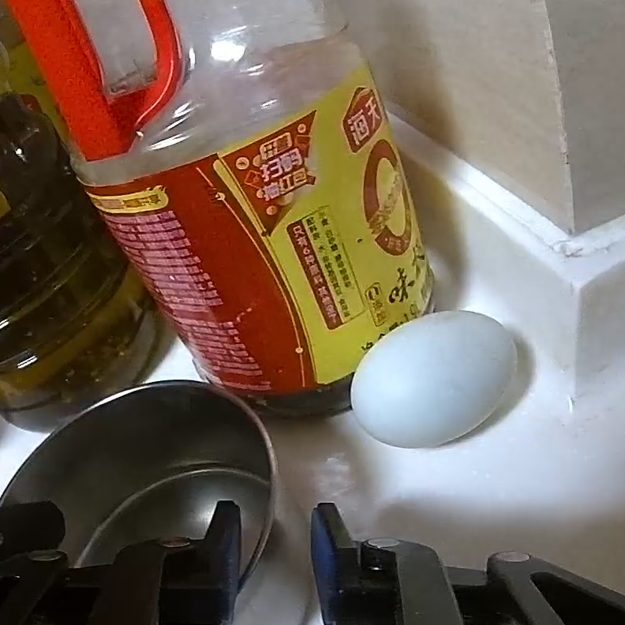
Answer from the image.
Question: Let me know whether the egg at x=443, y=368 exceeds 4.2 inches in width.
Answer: no

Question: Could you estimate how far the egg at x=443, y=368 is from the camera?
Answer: It's 19.1 centimeters away.

